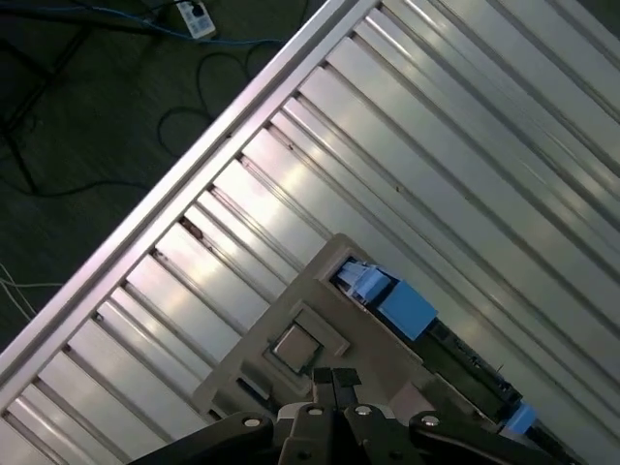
The surface at column 329, row 108 lies at roughly 36.5 cm from the camera.
The surface at column 542, row 157 lies at roughly 37.2 cm from the camera.
The surface at column 69, row 289 lies at roughly 35.2 cm from the camera.
The surface at column 350, row 36 lies at roughly 37.0 cm from the camera.
